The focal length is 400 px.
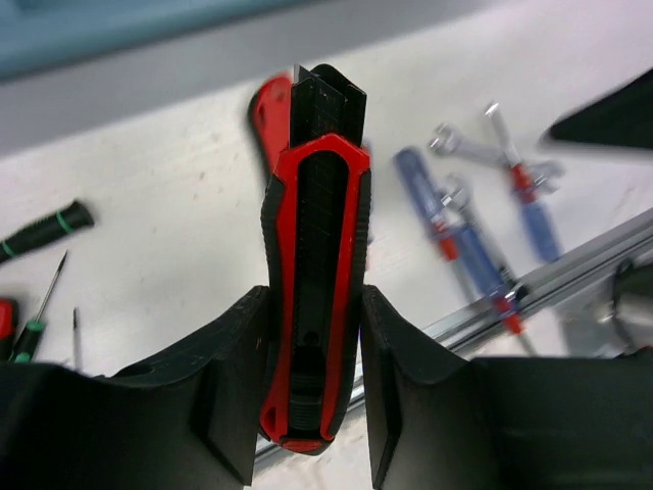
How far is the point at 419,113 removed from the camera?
34.0 centimetres

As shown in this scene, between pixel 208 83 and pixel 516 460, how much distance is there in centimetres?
30.4

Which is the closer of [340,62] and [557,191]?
[340,62]

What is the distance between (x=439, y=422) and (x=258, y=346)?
0.262ft

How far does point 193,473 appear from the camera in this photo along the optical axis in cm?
7.2

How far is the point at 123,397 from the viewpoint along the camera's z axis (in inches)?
1.80

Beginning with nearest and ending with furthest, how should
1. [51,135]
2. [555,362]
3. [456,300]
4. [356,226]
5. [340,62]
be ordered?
[555,362] < [356,226] < [51,135] < [340,62] < [456,300]

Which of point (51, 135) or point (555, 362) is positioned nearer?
point (555, 362)

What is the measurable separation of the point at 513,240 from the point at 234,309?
0.338 m

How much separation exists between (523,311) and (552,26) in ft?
0.913

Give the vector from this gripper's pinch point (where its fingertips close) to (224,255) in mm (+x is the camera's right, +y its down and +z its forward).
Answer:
(-72, -13, 147)

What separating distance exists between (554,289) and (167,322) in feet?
1.197

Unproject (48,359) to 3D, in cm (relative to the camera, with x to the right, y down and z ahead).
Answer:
(-18.8, 7.3, 26.3)

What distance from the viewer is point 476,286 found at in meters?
0.365

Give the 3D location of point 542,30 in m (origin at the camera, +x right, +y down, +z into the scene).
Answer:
(0.204, -0.211, 0.376)

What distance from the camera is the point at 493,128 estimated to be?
0.366m

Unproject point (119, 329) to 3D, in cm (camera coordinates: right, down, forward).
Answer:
(-14.6, 5.5, 27.7)

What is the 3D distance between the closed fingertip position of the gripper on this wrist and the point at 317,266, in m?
0.023

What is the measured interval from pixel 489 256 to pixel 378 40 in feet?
0.693

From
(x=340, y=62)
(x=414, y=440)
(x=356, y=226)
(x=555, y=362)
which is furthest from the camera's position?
(x=340, y=62)

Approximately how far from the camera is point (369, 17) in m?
0.320

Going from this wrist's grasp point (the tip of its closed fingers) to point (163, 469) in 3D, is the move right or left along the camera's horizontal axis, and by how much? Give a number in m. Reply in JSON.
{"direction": "left", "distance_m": 0.020}

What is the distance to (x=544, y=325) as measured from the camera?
39.9 cm

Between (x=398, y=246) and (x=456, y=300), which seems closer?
(x=398, y=246)

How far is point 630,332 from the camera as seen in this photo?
1.325ft

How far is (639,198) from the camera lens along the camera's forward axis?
43.6cm

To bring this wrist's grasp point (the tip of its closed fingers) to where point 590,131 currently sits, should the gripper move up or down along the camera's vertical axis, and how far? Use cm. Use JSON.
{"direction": "up", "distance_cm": 7.6}
